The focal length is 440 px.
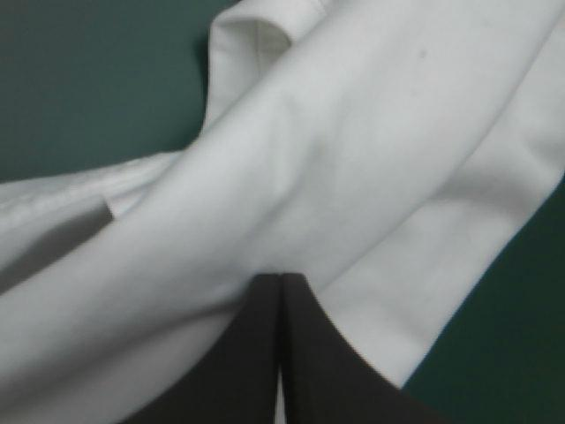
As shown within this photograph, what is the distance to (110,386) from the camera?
0.106 meters

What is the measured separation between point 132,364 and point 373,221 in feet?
0.250

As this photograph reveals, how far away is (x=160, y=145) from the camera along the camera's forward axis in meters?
0.121

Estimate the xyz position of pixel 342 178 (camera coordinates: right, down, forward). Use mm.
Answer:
(18, -3, 123)

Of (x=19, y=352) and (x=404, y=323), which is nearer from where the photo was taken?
(x=19, y=352)

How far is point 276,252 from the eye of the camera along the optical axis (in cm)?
11.9

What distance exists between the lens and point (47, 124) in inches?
4.31

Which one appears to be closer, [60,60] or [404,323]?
[60,60]

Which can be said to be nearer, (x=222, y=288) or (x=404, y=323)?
(x=222, y=288)

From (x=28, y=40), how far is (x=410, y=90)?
0.341 feet

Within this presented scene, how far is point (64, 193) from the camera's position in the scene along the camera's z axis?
0.332 ft

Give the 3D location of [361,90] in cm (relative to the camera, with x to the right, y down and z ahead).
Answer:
(2.3, -2.8, 12.4)

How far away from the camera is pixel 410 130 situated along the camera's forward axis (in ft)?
0.428

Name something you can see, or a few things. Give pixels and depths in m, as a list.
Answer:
- teal-green desk (89, 79): 0.114 m
- T-shirt (353, 159): 0.124 m

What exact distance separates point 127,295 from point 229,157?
39mm

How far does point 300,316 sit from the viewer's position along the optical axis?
9.2 centimetres

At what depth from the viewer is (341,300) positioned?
139 mm
